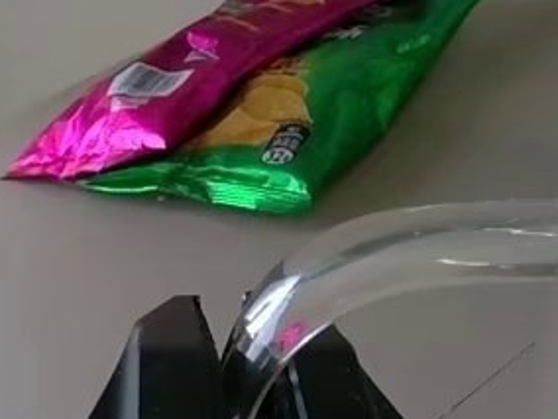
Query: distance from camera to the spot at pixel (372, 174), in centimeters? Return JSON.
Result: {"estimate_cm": 32.4}
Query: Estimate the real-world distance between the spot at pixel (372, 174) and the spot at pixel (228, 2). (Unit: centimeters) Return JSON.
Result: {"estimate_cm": 20.9}
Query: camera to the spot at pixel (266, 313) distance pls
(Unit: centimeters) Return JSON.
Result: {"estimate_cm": 8.2}
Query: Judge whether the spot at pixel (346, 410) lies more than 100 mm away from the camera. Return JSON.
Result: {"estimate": false}
